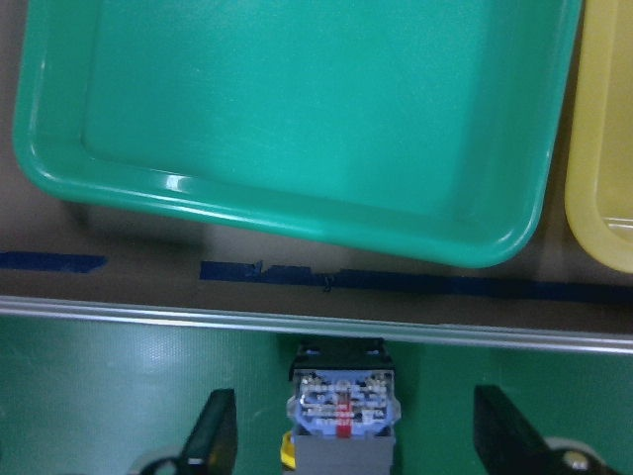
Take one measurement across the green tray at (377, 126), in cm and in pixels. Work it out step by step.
Actual span ≈ 25.0 cm
Edges: (15, 133), (555, 133)
Span in pixels = 555 - 15 = 540 px
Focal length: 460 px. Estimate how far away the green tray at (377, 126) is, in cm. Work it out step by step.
Depth = focal length * actual span / span in pixels = 460 * 25.0 / 540 = 21.3 cm
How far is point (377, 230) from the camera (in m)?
0.215
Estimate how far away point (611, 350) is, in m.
0.175
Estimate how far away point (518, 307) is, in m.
0.240
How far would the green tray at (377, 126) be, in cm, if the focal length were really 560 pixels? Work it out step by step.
Depth = focal length * actual span / span in pixels = 560 * 25.0 / 540 = 25.9 cm
